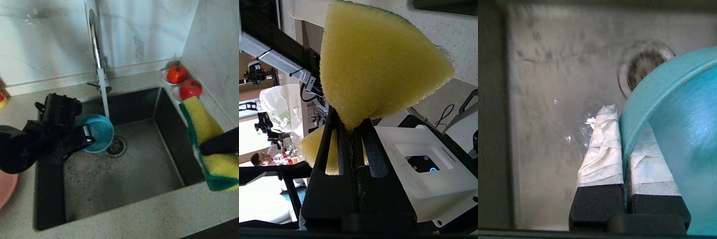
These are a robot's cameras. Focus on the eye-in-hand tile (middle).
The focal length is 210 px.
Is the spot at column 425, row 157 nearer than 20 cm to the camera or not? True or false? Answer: false
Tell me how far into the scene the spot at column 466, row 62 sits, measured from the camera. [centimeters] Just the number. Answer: 39
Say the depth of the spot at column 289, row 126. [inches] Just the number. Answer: 70
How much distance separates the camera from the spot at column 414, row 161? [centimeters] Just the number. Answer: 54
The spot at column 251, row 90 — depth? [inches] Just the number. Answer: 125
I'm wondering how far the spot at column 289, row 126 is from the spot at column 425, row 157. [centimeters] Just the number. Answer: 145
